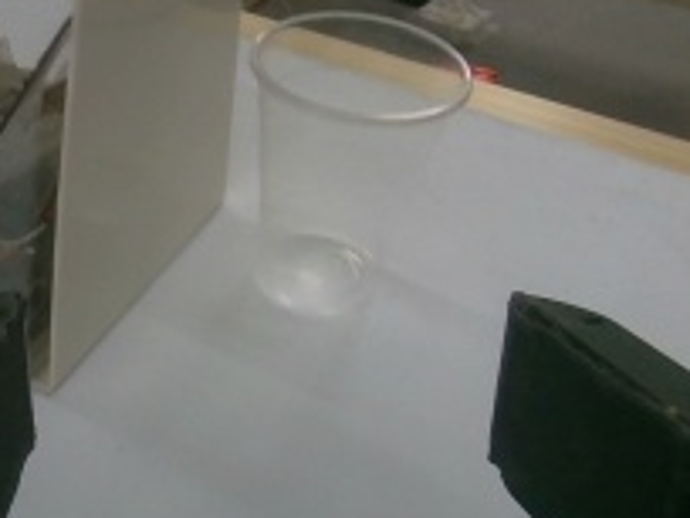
From where the camera sits, does the spot at pixel <536, 55> lie nearer than the spot at pixel <140, 225>?
No

If I'm looking through this camera, how far away is the spot at pixel <556, 28>, in mm? Roughly is fine.
2077

How far does the spot at pixel <617, 62> lie from the point of view of this shot, in mm? Roughly is fine.
1982

Estimate the distance that separates the spot at pixel <140, 225> and the spot at pixel <15, 201>. Report lengths in mm. Roughly is fine.
55

What's the camera depth reading for the spot at pixel <15, 201>, in mm? Roughly is fine.
202

